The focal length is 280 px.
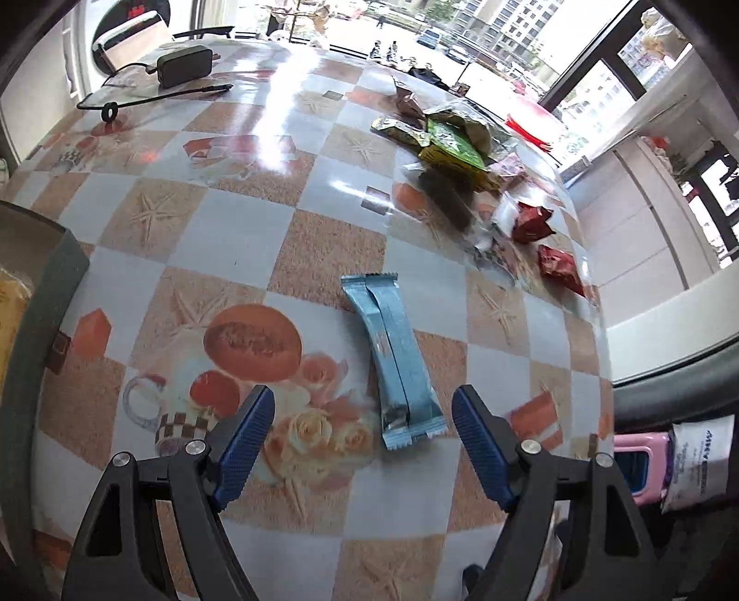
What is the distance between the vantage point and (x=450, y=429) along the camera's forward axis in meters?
0.154

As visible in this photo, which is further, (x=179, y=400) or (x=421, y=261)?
(x=421, y=261)

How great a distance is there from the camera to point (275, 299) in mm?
150

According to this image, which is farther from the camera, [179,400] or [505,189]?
[505,189]

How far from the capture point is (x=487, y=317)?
0.636 ft

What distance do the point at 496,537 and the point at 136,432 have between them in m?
0.230

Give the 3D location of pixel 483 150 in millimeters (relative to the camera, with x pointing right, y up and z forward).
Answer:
(148, 202, 282)

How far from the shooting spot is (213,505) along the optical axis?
54 mm

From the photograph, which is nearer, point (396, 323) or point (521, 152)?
point (396, 323)

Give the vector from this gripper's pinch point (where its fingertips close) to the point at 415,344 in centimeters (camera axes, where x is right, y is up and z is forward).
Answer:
(2.9, 1.9, 2.1)

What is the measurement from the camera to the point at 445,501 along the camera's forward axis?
0.137 meters

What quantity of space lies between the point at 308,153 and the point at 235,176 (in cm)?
6.2

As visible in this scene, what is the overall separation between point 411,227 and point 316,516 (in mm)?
195

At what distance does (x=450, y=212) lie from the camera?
216 millimetres

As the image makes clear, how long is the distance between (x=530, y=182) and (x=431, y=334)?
0.312 m

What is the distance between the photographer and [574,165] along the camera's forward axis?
4.061 feet

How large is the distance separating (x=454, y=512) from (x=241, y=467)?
133 millimetres

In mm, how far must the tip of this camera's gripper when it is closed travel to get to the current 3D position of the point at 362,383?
18

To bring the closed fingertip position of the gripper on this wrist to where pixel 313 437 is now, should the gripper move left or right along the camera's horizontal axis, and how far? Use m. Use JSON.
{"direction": "left", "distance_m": 0.024}

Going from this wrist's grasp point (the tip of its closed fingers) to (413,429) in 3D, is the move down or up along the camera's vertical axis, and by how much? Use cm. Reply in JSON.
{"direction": "down", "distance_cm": 2.5}

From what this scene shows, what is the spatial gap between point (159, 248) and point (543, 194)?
0.440 m

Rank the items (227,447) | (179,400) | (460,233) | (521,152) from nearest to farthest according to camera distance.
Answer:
1. (227,447)
2. (179,400)
3. (460,233)
4. (521,152)

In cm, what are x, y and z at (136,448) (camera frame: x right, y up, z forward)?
(-11.4, -6.7, 9.7)

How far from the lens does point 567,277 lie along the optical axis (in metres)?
0.231

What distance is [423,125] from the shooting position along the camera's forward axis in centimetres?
27.3

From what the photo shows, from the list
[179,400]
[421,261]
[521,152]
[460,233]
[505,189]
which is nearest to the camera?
[179,400]

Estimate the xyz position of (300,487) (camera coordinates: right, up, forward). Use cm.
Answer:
(-3.1, -8.4, 12.0)
